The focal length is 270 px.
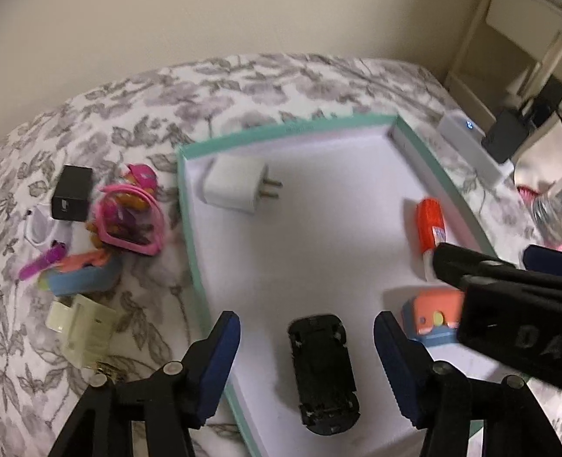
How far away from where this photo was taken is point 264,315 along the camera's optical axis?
0.177 metres

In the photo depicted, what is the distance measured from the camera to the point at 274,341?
0.168 m

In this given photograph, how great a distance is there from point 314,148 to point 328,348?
0.190m

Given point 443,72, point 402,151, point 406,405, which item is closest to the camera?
point 406,405

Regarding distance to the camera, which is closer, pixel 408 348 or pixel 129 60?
pixel 408 348

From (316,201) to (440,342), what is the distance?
5.93 inches

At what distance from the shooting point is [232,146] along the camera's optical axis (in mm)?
234

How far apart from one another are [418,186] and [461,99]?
1.199ft

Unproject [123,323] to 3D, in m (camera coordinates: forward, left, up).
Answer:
(0.170, 0.123, -0.070)

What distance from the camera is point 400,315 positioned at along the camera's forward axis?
0.579 feet

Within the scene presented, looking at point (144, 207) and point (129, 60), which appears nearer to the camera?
point (144, 207)

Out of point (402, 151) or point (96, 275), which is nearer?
point (96, 275)

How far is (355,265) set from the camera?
197 millimetres

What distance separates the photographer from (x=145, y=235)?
8.21 inches

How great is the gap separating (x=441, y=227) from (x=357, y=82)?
264 millimetres

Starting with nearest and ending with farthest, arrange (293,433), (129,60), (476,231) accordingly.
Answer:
(293,433) < (476,231) < (129,60)

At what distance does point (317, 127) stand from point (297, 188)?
69 mm

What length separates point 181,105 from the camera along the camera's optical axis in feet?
0.979

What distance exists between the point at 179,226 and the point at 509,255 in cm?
32.9

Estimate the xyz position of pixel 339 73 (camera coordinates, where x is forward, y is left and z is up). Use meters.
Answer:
(0.355, -0.084, 0.241)

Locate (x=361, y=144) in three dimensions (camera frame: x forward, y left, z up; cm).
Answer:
(26.6, -8.4, 9.1)

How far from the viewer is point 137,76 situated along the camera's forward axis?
35.6 centimetres

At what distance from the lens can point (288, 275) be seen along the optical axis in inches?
7.55
